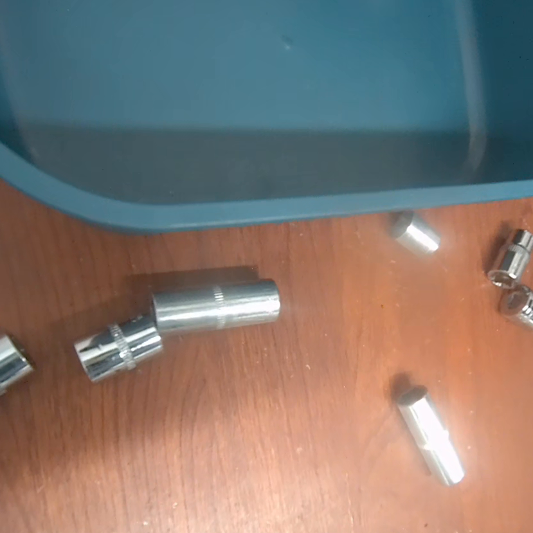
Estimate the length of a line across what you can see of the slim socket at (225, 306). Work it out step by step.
True size ≈ 4.7 cm
Opposite edges: (153, 315), (280, 300)
Size in the image = √((280 - 153)² + (315 - 300)²) = 128 px
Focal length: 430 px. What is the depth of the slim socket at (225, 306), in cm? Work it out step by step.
Distance from the camera = focal length · true size / size in the image = 430 · 4.7 / 128 = 15.8 cm
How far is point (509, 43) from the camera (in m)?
0.223
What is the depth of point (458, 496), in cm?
23.9
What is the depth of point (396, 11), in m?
0.217
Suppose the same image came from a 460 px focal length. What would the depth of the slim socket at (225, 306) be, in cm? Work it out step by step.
Distance from the camera = focal length · true size / size in the image = 460 · 4.7 / 128 = 16.9 cm
